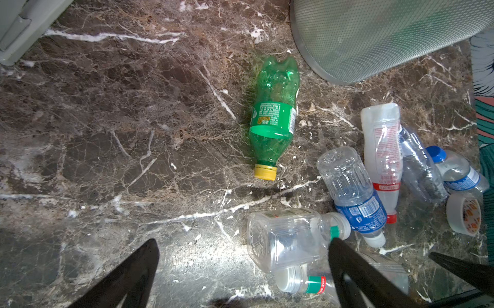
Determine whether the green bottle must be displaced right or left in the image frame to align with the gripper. left
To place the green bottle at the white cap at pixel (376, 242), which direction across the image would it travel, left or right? right
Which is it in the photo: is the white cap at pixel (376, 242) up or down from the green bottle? down
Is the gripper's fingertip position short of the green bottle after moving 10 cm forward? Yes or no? Yes.
